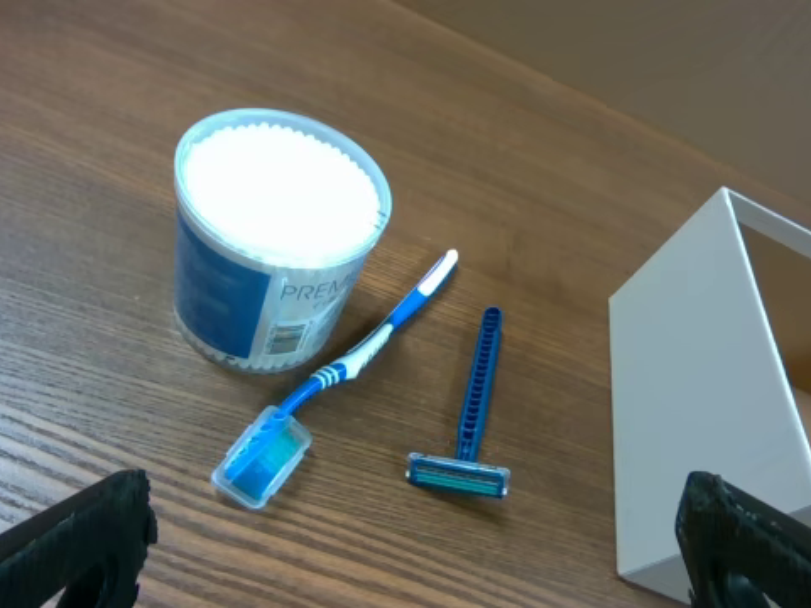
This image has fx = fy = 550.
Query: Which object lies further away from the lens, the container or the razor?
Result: The razor.
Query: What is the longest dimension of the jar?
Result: 10.9 centimeters.
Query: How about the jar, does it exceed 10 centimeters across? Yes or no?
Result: No.
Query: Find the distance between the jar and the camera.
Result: 20.1 centimeters.
